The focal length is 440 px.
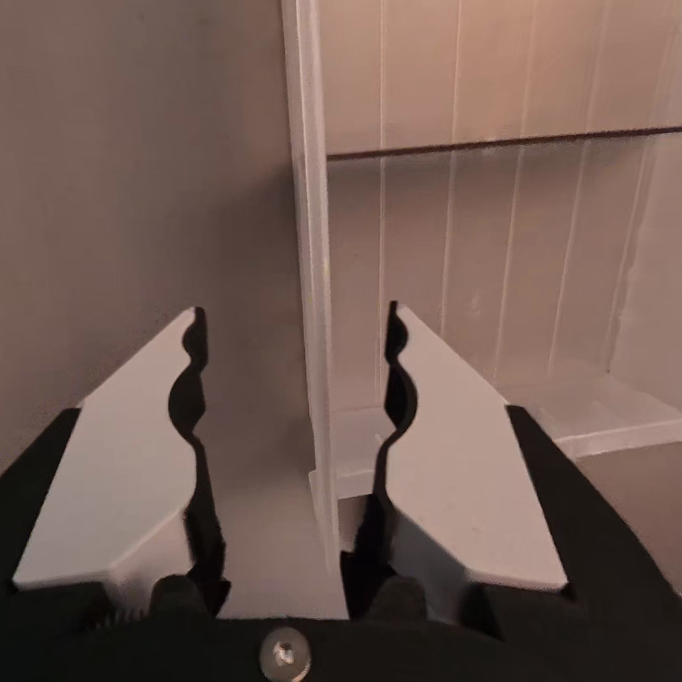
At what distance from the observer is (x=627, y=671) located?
55 millimetres

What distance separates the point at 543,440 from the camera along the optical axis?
0.087m

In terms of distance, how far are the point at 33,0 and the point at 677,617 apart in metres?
0.242

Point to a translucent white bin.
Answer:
(302, 107)

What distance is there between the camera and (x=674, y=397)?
245 millimetres

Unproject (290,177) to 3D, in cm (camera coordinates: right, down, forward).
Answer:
(-2.5, -7.3, 19.8)

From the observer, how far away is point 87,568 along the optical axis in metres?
0.059

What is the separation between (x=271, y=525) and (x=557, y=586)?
230 millimetres

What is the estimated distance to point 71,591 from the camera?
5.6cm

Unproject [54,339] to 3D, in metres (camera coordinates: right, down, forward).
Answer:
(-0.136, -0.001, 0.194)

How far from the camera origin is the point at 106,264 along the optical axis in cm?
18.9

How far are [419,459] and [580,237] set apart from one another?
0.706ft

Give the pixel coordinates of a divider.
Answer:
(570,138)

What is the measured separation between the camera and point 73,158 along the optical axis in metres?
0.172

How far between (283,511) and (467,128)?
0.749 ft

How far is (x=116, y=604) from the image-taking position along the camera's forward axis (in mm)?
61
